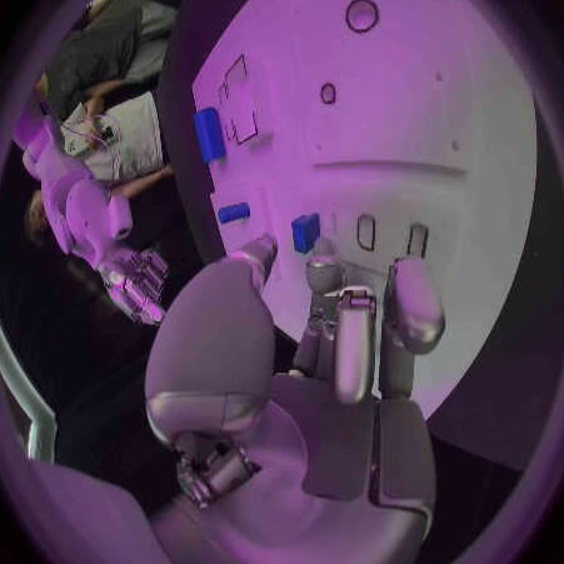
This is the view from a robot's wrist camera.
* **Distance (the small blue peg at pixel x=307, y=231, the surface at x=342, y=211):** 1.1 inches
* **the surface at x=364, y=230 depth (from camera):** 4.3 inches
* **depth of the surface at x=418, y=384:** 4.9 inches
